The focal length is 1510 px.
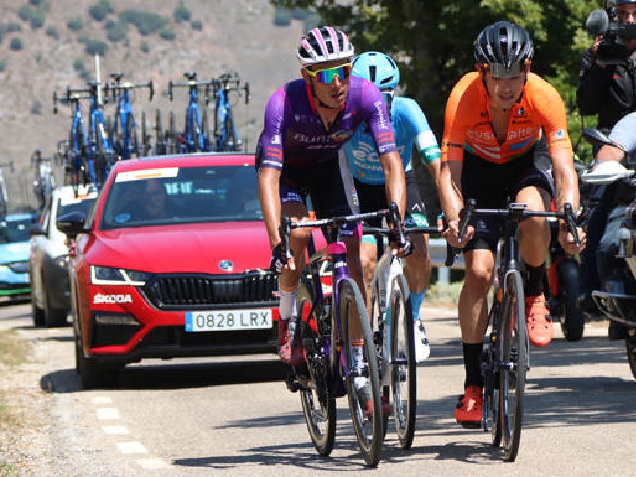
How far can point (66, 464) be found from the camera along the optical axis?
25.6 feet

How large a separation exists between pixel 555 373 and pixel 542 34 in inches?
919

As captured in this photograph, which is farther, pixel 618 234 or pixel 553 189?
pixel 618 234

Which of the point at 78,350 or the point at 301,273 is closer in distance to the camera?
the point at 301,273

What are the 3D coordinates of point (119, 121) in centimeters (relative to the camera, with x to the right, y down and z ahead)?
(-447, -262, 3404)

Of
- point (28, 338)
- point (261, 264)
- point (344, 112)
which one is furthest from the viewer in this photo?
point (28, 338)

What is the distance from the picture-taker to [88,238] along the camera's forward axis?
12437 mm

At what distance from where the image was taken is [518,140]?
7594 millimetres

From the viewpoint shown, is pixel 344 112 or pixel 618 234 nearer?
pixel 344 112

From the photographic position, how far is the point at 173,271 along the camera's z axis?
11.2 m

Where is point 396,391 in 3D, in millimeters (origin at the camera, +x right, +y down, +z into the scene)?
(380, 746, 7354)

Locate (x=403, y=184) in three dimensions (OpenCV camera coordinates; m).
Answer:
(0.42, -0.26, 7.35)

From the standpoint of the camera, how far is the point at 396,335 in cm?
722

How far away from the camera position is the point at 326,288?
7.68 m

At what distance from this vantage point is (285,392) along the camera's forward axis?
1083 centimetres

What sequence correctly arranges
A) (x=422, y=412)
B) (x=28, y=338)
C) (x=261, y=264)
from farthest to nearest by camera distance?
(x=28, y=338) → (x=261, y=264) → (x=422, y=412)

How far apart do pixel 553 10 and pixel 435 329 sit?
20.6m

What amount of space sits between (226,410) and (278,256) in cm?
290

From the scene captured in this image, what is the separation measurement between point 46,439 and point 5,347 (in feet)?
26.2

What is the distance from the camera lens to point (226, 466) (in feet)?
24.4

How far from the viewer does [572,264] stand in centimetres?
1269

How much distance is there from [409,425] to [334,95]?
165 centimetres

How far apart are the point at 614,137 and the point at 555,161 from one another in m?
2.20
